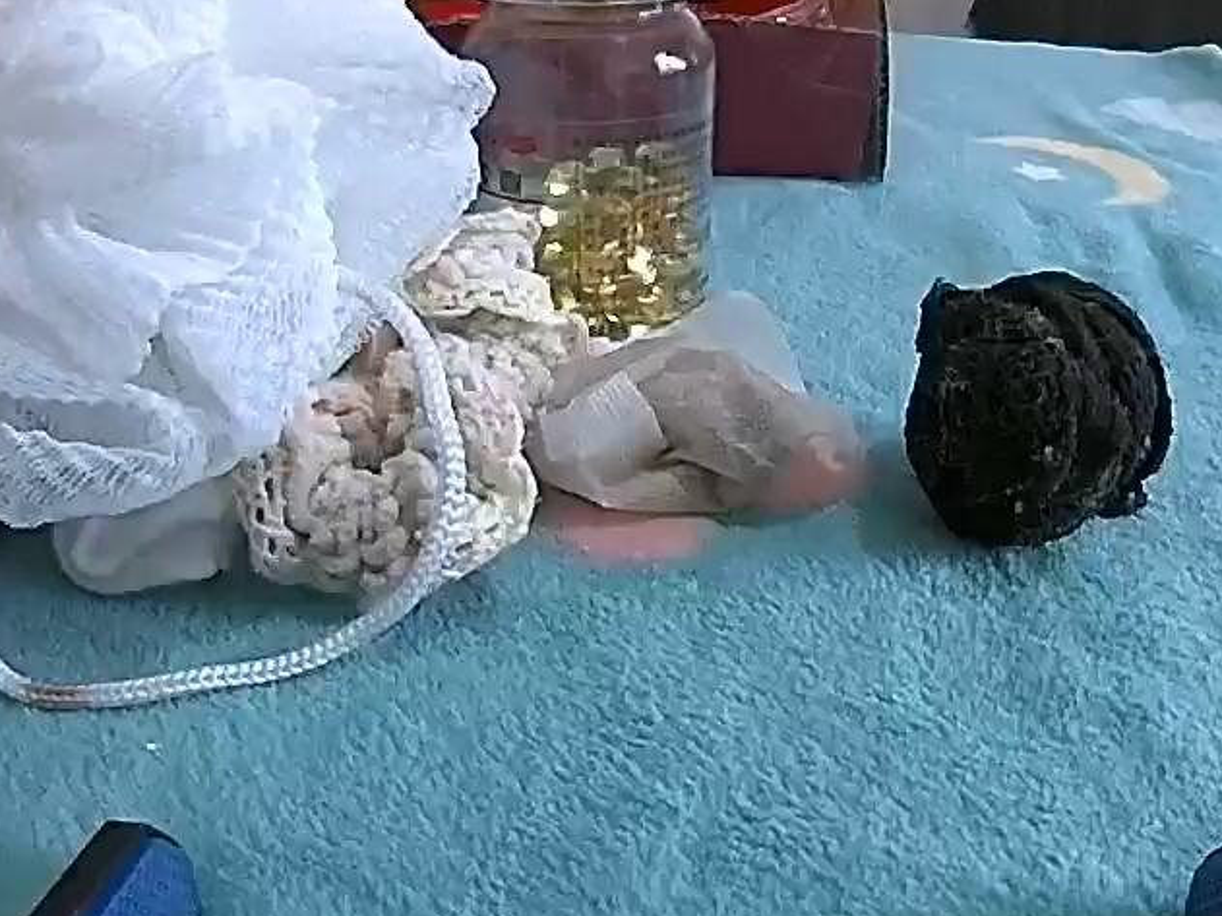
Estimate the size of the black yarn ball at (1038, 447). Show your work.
Real size ~ 3.8 cm
Edges: (1038, 274), (1038, 545)
Size in pixels = 545 - 274 = 271 px
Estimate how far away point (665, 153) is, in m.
0.20
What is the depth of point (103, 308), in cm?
11.5
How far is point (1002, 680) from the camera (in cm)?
14.0
